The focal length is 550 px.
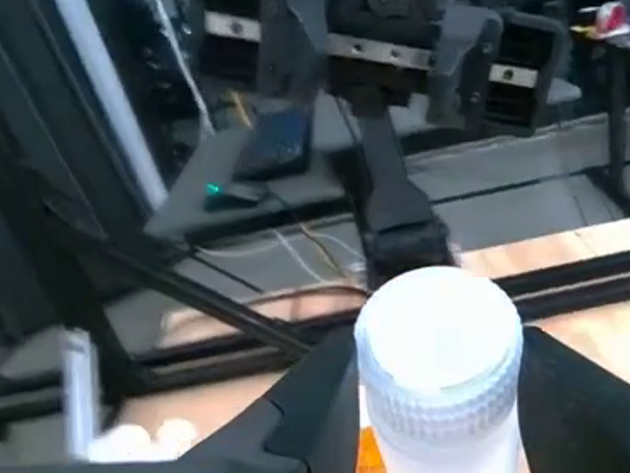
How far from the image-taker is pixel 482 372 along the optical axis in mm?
92

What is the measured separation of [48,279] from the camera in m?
0.59

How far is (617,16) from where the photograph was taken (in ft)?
6.92

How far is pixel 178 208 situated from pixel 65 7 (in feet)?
8.26

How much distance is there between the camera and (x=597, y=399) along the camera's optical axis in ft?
0.22

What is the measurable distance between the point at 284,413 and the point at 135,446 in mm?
478

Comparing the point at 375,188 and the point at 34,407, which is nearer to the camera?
the point at 375,188

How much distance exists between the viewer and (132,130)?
11.025 feet

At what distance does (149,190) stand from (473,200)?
1928 millimetres

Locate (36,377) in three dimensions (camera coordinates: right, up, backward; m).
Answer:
(-0.346, -0.178, -0.734)

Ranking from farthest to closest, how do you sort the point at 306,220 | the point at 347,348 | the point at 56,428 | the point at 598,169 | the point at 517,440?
the point at 598,169 > the point at 306,220 > the point at 56,428 > the point at 517,440 > the point at 347,348

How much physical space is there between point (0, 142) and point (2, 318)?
2.42 meters

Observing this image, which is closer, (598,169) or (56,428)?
(56,428)

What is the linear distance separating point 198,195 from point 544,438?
3.288ft

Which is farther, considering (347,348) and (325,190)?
(325,190)

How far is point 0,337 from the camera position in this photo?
8.850ft

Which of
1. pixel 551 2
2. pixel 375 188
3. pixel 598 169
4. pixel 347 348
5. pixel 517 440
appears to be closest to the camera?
pixel 347 348

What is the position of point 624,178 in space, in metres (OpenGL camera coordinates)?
(1.454, 0.278, -2.409)

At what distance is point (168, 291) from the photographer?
606mm

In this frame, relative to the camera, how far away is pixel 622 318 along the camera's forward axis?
0.55 metres

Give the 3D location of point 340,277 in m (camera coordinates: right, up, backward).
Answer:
(0.039, -0.059, -0.787)

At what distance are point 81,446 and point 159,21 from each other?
127.44 inches

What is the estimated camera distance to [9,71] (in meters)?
2.71
